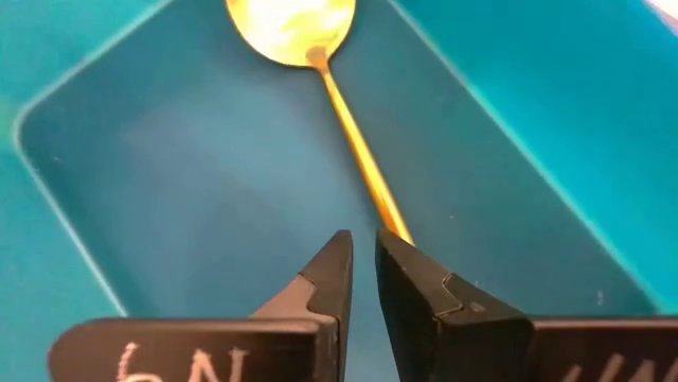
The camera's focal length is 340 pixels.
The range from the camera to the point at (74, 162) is 0.153 m.
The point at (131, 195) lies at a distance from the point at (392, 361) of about 0.129 m.
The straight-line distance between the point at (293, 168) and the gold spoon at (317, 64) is 0.045 m.
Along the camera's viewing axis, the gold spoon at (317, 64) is 0.146 m out.
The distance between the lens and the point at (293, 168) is 0.145 m.
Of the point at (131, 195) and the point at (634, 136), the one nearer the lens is the point at (634, 136).
